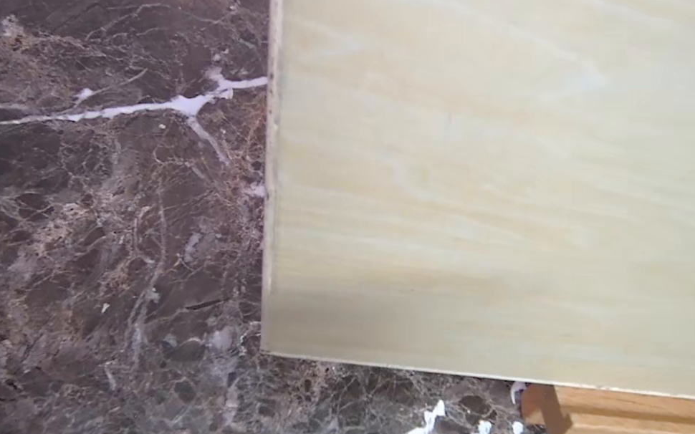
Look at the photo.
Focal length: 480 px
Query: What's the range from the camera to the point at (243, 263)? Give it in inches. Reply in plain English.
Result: Relative to the camera, the point at (243, 263) sits at a depth of 10.1 inches.
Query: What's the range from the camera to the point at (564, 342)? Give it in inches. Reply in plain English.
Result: Relative to the camera, the point at (564, 342) sits at a depth of 6.8 inches.
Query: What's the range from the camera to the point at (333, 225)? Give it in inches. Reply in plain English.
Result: Relative to the camera, the point at (333, 225) sits at a depth of 5.7 inches.
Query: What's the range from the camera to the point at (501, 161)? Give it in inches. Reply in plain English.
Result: Relative to the camera, the point at (501, 161) sits at a depth of 5.1 inches.
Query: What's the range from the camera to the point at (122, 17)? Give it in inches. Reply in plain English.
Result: Relative to the camera, the point at (122, 17) sits at a depth of 12.4 inches.
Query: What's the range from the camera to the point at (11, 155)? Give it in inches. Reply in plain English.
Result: Relative to the camera, the point at (11, 155) sits at a depth of 10.5 inches.
